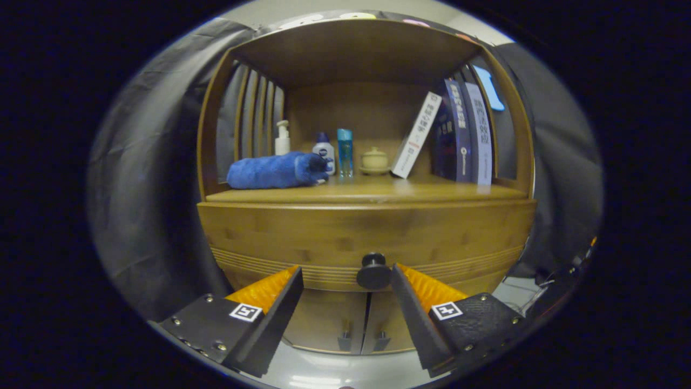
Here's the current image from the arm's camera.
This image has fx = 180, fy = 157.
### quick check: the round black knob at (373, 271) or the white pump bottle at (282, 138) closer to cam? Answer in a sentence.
The round black knob is nearer.

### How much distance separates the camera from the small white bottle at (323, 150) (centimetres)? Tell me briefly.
Estimated at 44.8 cm.

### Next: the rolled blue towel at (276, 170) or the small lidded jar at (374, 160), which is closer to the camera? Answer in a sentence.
The rolled blue towel is closer to the camera.

